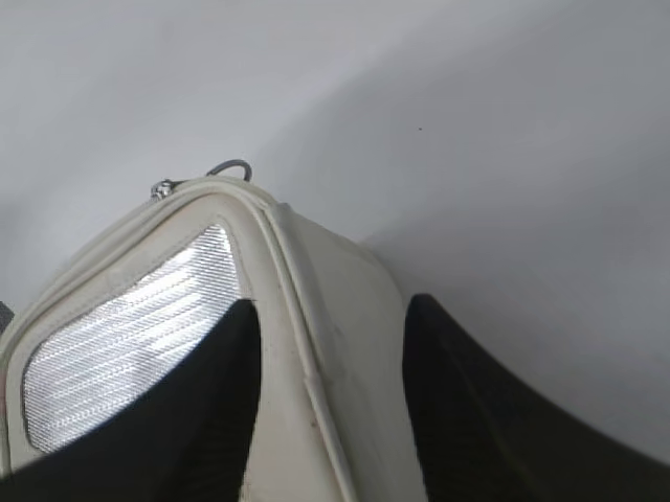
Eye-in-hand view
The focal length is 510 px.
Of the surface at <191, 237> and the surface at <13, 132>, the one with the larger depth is the surface at <13, 132>.
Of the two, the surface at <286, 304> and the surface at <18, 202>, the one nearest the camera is the surface at <286, 304>.
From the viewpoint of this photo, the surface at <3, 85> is 46.9 cm away.
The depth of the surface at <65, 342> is 19.0 cm.
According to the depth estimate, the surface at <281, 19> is 33.8 cm from the camera.
